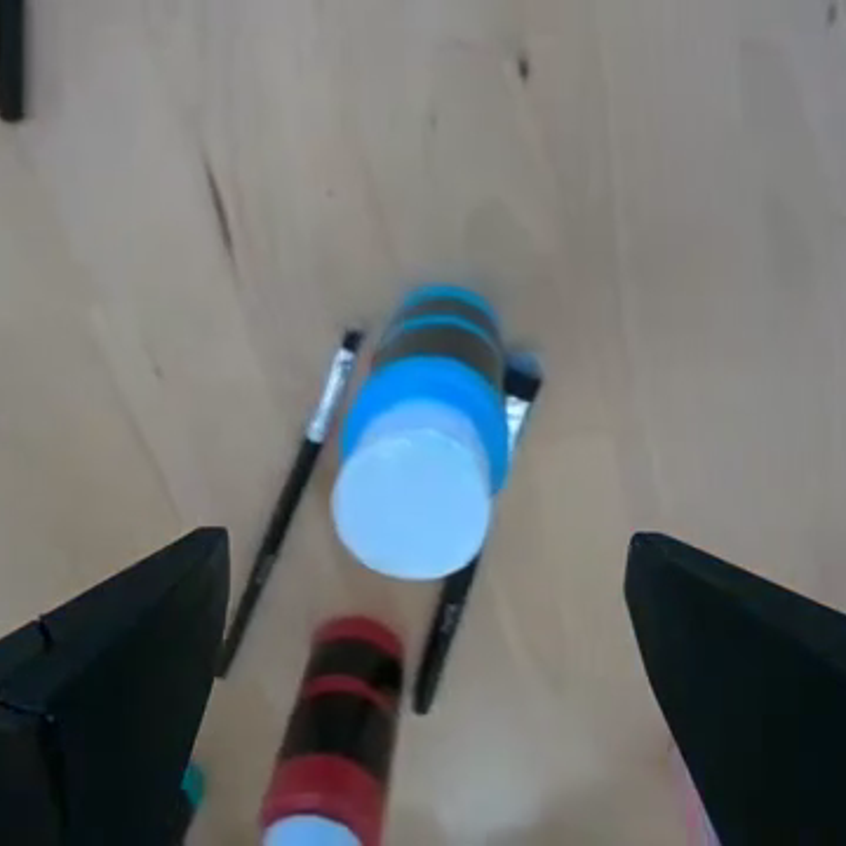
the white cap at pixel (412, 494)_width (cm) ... 2.6
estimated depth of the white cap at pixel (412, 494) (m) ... 0.127
